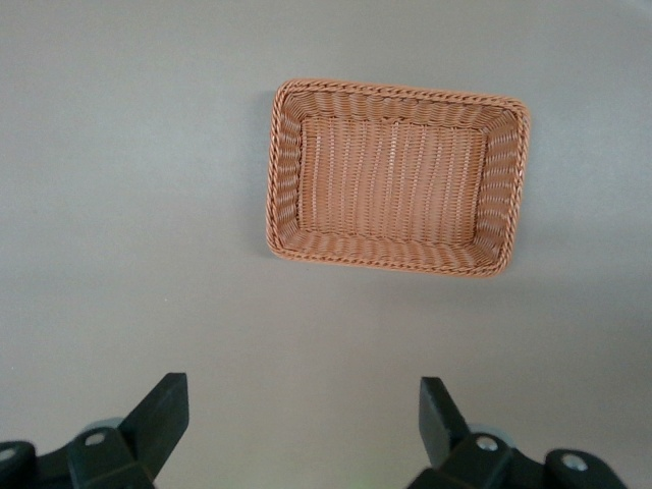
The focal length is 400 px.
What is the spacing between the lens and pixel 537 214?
1.976 ft

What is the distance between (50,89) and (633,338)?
38.86 inches

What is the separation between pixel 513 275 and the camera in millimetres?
617

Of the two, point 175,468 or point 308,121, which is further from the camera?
point 175,468

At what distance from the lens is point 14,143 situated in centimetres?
60.4

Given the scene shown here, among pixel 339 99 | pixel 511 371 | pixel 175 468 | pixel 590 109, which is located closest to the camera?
pixel 339 99

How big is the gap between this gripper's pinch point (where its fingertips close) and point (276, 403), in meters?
0.54

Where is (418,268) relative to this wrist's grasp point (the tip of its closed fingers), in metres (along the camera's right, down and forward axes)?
(0.136, -0.035, 0.394)

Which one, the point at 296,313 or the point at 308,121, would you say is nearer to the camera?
the point at 308,121

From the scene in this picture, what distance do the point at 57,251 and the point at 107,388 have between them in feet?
0.80

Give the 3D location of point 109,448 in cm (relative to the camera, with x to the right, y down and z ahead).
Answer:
(-5.6, 5.1, 10.0)

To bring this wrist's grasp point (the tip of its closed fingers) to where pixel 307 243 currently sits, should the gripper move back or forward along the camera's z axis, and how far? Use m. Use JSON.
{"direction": "forward", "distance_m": 0.424}

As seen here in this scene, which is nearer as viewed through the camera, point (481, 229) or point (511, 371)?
point (481, 229)

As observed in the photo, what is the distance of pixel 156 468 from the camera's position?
0.399 feet

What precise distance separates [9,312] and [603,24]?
3.331 feet

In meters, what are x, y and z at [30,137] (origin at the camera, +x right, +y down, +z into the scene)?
(-0.460, -0.172, 0.602)

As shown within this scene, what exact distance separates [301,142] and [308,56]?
123 mm

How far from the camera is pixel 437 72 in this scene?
57.2 centimetres

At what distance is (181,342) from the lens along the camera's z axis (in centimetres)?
64.9

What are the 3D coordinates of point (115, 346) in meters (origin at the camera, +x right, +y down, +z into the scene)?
(-0.356, 0.163, 0.653)

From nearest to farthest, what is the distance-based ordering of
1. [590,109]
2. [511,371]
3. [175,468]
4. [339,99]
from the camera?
[339,99] → [590,109] → [511,371] → [175,468]

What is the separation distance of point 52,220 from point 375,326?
0.54 meters

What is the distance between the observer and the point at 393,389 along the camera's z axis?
0.65 meters

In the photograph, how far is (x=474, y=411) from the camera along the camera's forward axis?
2.144 ft

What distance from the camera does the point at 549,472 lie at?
0.10 metres

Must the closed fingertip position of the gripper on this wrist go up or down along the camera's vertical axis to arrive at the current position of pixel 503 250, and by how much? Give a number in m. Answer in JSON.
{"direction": "up", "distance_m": 0.061}

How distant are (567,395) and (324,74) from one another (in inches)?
25.30
